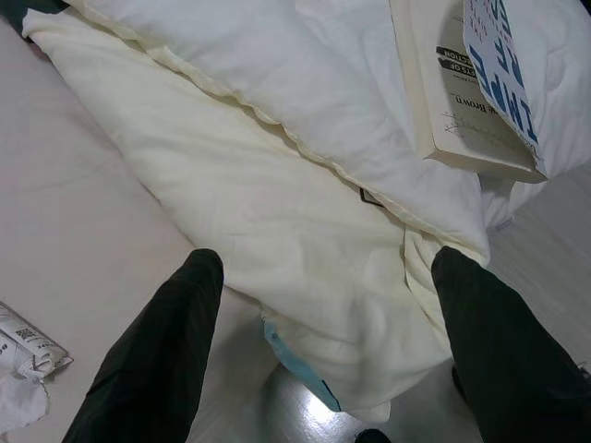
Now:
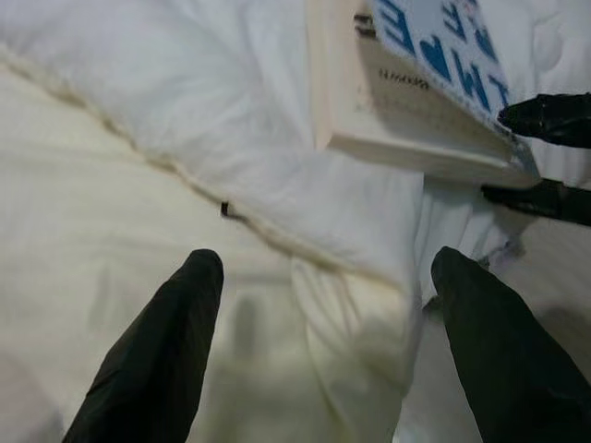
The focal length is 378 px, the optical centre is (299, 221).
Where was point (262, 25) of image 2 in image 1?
[373, 50]
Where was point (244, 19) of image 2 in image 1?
[359, 44]
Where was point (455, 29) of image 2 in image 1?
[502, 62]
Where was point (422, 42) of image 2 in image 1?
[492, 83]
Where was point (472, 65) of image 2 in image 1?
[512, 92]
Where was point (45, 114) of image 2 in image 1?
[224, 117]
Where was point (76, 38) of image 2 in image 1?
[254, 60]
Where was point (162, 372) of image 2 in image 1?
on the gripper
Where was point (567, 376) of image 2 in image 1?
on the gripper
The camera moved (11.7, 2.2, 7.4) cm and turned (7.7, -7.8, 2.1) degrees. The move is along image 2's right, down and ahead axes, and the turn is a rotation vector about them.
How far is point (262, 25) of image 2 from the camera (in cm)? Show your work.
Match in image 1: (373, 50)
Lens distortion: small
With the camera's turn undone = (373, 50) rotated by (-7.7, 7.8, -2.1) degrees = (418, 100)
Shift in x = 418 - 262 = 156 px
Pixels from centre = 418 - 299 = 119 px
Depth = (focal length * move right - pixels from centre * move ahead) / shift = (378 * 11.7 - 119 * 7.4) / 156 = (4422.6 - 880.6) / 156 = 3542 / 156 = 22.7 cm
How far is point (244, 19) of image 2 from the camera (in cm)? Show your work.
Match in image 1: (359, 44)
Lens distortion: small
With the camera's turn undone = (359, 44) rotated by (-7.7, 7.8, -2.1) degrees = (403, 96)
Shift in x = 403 - 244 = 159 px
Pixels from centre = 403 - 299 = 104 px
Depth = (focal length * move right - pixels from centre * move ahead) / shift = (378 * 11.7 - 104 * 7.4) / 159 = (4422.6 - 769.6) / 159 = 3653 / 159 = 23.0 cm
